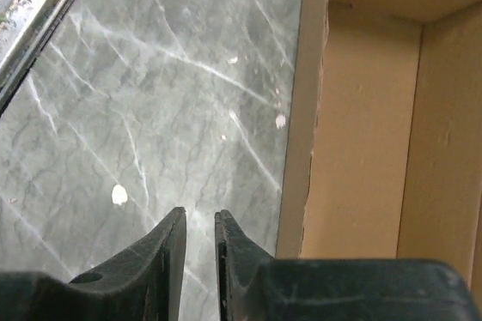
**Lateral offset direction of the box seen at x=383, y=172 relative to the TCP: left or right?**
right

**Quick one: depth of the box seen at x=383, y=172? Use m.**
0.229

